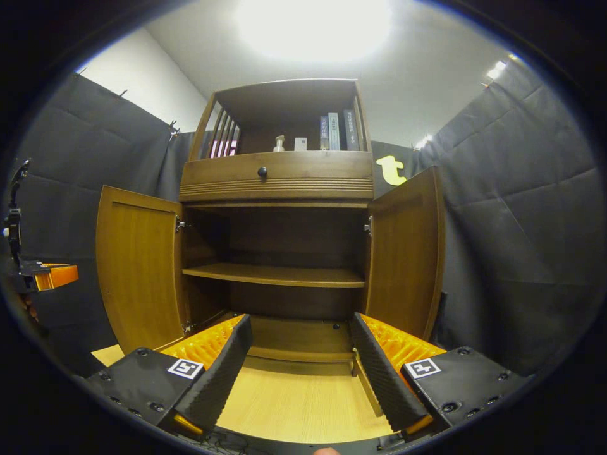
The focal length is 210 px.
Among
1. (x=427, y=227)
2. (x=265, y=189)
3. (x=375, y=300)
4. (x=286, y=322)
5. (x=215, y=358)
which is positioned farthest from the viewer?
(x=286, y=322)

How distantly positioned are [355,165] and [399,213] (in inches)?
9.63

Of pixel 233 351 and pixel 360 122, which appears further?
pixel 360 122

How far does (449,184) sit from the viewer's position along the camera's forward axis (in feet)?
3.122

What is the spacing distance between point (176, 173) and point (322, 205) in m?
1.016

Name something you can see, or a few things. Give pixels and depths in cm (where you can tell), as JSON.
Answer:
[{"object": "brown double-door wooden shoe cabinet", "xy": [276, 253], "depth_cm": 87.1}, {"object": "pale wooden floor", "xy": [289, 404]}]

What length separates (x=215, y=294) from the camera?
741 millimetres

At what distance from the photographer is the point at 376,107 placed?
1.454m

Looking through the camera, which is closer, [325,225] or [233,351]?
[233,351]

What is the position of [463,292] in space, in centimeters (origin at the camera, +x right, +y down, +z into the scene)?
(81.0, 36.6, 75.0)

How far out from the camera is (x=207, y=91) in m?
1.607

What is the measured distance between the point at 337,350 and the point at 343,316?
328 millimetres

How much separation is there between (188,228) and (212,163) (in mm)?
238

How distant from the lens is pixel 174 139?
1044mm

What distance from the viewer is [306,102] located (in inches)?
28.18

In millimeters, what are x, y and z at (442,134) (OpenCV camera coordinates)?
(916, -699, 981)

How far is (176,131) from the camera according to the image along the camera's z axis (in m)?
1.080

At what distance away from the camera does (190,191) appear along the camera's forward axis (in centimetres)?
52.7
